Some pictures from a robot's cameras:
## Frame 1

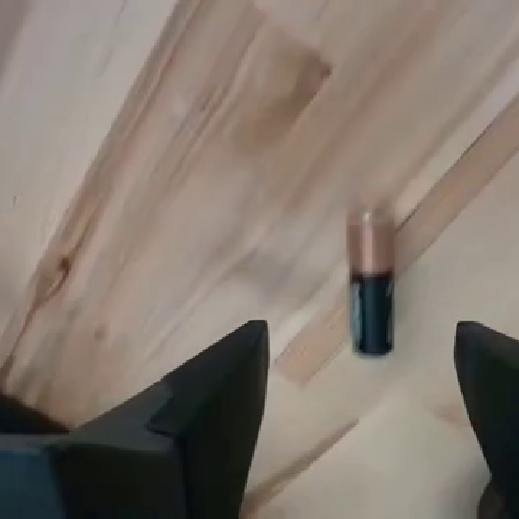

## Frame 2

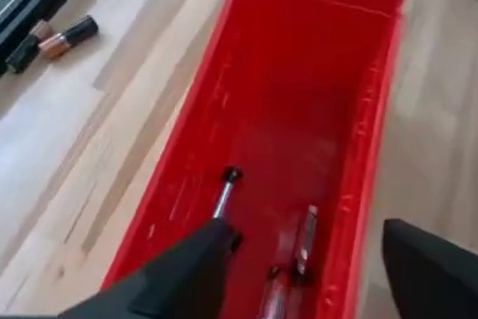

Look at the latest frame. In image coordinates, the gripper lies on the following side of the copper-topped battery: right.
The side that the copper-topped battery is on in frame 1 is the right.
